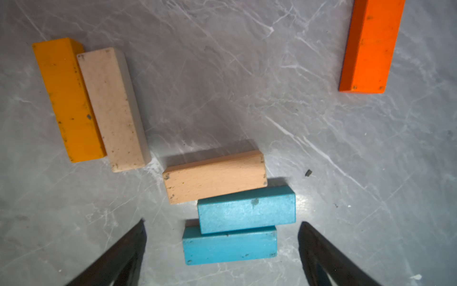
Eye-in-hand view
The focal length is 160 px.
The orange block located at column 376, row 16 or the teal block located at column 264, row 206 — which is the hand nearer to? the teal block
Are you pointing at the tan plank located at column 230, row 174 closely enough that the miss is under 2 cm? yes
How far forward along the approach axis does the tan plank located at column 230, row 174 sit relative to the gripper's fingertips? Measure in centimeters. 5.0 cm
